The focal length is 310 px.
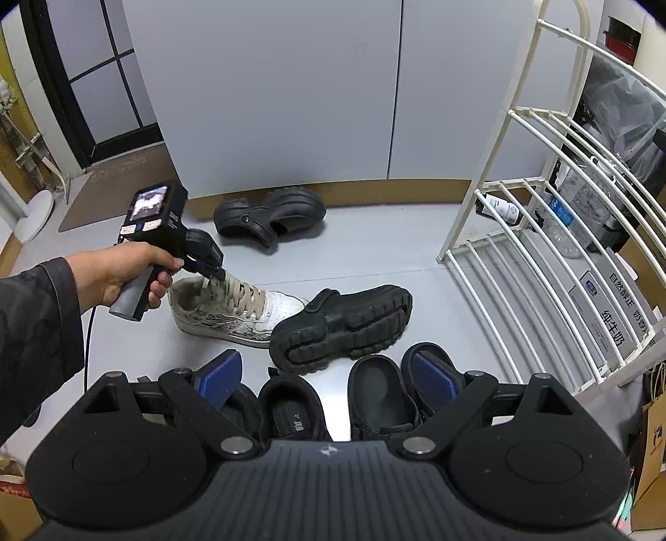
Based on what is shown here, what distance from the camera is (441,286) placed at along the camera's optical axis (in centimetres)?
64.1

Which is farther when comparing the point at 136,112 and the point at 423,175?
the point at 136,112

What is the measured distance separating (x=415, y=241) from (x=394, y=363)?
0.320 m

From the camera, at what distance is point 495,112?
530mm

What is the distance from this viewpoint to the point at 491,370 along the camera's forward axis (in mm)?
533

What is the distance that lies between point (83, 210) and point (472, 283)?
4.179ft

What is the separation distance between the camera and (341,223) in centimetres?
74.5

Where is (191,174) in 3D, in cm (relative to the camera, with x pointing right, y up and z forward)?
(-32.2, 24.8, 63.0)

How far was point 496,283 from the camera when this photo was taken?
0.604m

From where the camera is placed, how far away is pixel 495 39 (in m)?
0.389

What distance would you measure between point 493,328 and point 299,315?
36.4 centimetres

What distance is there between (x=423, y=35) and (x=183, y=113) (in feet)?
1.572

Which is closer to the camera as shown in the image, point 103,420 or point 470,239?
point 103,420

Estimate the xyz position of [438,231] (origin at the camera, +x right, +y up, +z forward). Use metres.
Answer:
(0.262, 0.129, 0.729)

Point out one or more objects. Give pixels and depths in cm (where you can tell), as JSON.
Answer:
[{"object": "black clog", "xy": [341, 325], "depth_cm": 49.9}, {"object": "white wire shoe rack", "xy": [541, 217]}]

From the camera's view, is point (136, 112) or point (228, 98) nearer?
point (228, 98)

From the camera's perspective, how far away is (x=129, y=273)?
30.2 cm

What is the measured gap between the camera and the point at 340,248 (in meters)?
0.703
